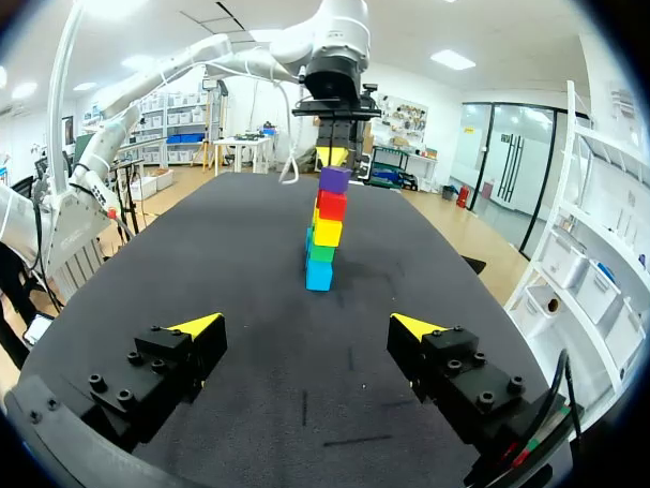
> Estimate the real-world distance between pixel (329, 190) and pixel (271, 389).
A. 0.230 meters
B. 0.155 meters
A. 0.230 meters
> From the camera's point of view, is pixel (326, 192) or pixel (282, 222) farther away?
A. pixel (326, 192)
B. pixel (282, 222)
B. pixel (282, 222)
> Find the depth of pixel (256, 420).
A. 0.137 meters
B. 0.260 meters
A. 0.137 meters
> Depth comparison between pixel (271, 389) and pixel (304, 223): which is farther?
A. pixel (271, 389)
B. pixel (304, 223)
B. pixel (304, 223)
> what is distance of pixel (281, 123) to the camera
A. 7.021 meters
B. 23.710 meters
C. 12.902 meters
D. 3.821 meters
D. 3.821 meters
